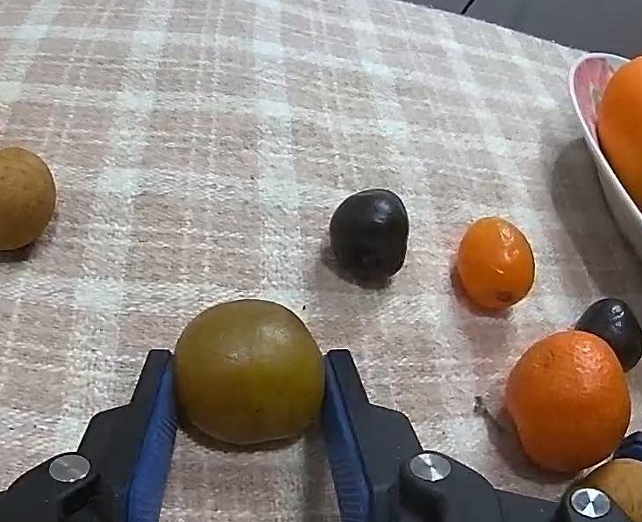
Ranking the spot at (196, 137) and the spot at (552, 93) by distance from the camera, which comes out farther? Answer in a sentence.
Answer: The spot at (552, 93) is further away.
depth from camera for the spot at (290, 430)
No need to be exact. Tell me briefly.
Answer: Roughly 0.11 m from the viewpoint.
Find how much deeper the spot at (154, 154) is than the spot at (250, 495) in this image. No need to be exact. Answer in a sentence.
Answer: It's 0.05 m deeper.
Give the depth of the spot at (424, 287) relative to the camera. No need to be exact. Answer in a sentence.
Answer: The depth is 0.16 m.
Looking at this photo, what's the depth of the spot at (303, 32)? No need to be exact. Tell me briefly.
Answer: Close to 0.23 m.
